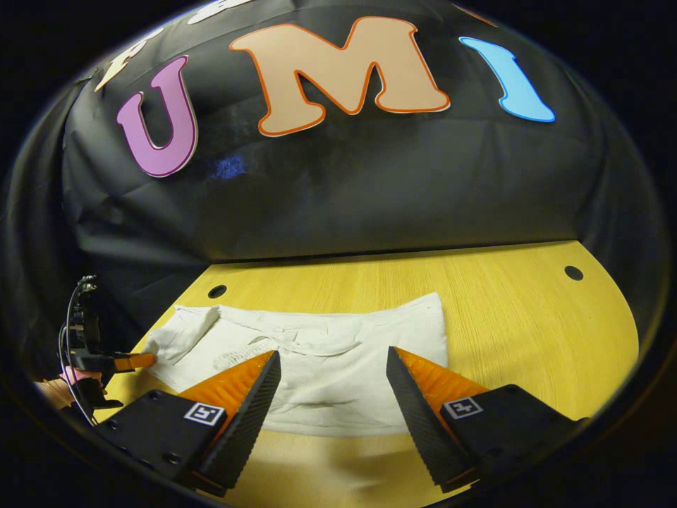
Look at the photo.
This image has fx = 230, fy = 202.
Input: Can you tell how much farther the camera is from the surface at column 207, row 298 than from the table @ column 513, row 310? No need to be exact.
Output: 22 cm
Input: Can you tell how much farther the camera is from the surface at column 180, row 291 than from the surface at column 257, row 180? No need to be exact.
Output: 16 cm
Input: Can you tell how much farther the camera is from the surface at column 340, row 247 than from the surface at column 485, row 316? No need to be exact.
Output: 21 cm
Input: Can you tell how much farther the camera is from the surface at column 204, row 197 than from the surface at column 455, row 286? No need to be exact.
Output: 8 cm
